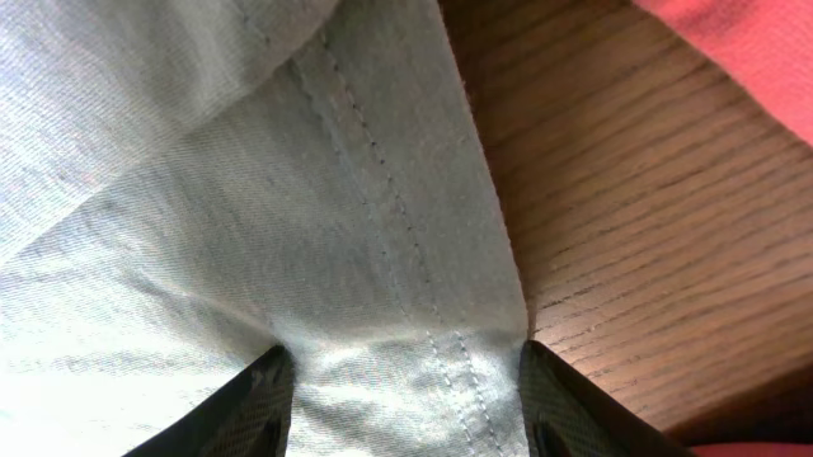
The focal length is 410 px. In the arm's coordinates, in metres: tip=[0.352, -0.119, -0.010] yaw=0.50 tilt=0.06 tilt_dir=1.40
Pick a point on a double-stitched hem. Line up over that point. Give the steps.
Double-stitched hem: at (407, 255)
Going straight down, the gripper lands at: (401, 377)
Gap right in the image ≈ 0.000 m
Gap up in the image ≈ 0.032 m
Image right, in the arm's axes = (cos(yaw), sin(yaw)) = (cos(0.50), sin(0.50)) = (0.878, 0.479)
Image up, in the arm's axes = (-sin(yaw), cos(yaw)) = (-0.479, 0.878)
Move = gap right × image right + gap up × image up = 0.000 × (0.878, 0.479) + 0.032 × (-0.479, 0.878) = (-0.015, 0.028) m
Goal = tip + move = (0.352, -0.119) + (-0.015, 0.028) = (0.337, -0.091) m
Distance to move = √((-0.015)² + 0.028²) = 0.032 m
Lined up to begin with (within 0.02 m)? 0.032 ≥ 0.02, so no
